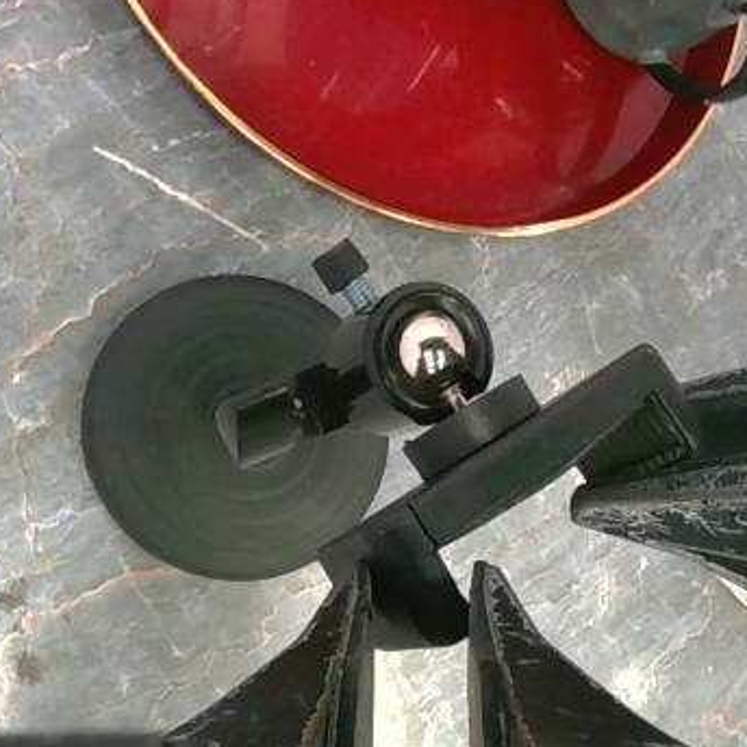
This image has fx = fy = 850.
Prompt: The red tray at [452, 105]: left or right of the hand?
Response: Right

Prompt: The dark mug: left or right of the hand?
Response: Right

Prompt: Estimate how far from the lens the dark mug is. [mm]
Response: 348mm

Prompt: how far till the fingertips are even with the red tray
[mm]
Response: 266mm

